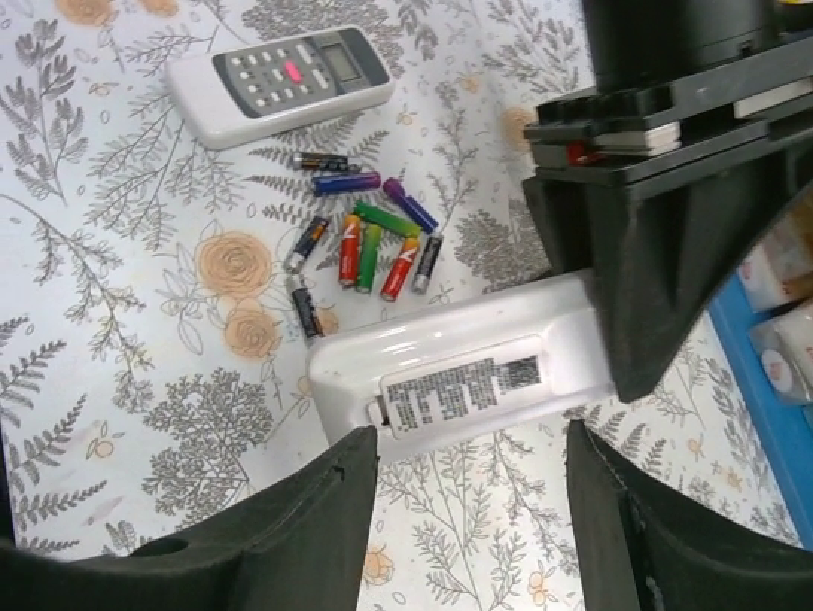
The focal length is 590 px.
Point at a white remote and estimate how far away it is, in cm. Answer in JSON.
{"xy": [243, 96], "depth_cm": 33.8}
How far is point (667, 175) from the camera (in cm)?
15.8
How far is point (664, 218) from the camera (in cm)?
17.8
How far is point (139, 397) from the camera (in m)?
0.291
